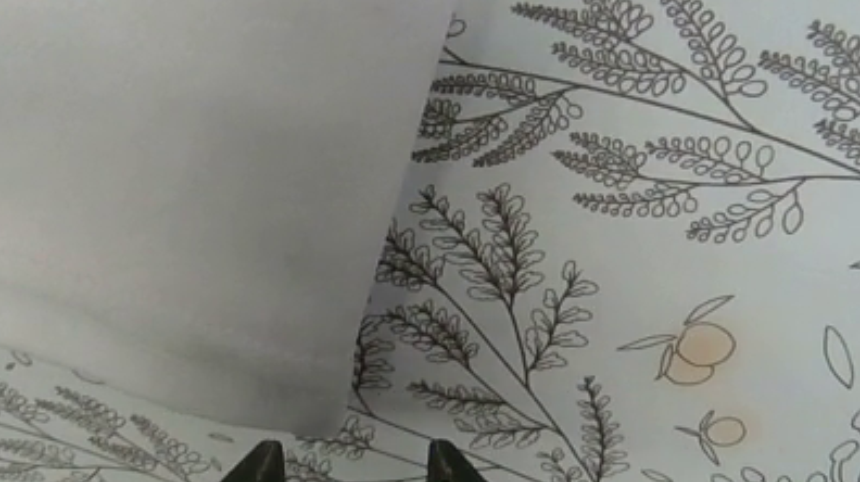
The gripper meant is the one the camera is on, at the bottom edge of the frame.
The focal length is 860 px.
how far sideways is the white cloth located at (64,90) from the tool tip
4.5 centimetres to the left to line up with the white cloth located at (64,90).
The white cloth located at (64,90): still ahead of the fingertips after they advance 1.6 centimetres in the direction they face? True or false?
true
